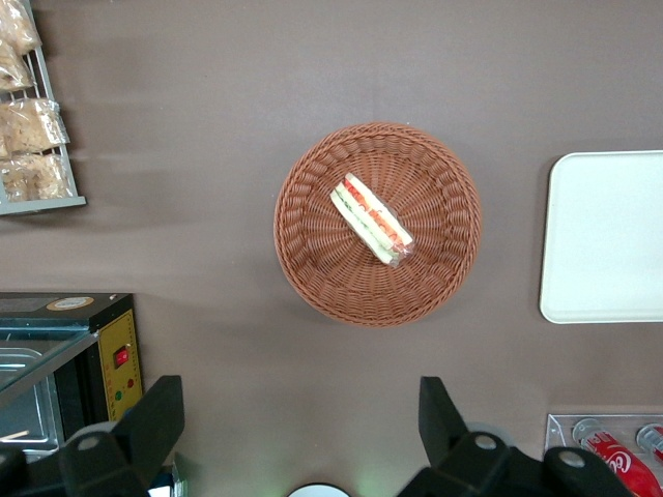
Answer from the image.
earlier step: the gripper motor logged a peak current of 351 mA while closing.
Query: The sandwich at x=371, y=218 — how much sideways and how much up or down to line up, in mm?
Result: 63 mm right and 37 mm up, then it's aligned.
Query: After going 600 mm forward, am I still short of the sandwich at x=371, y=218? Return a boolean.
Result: false
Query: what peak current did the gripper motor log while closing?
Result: 351 mA
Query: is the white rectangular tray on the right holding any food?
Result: no, it's empty
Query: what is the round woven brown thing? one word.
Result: basket
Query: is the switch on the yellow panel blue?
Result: no, it's red
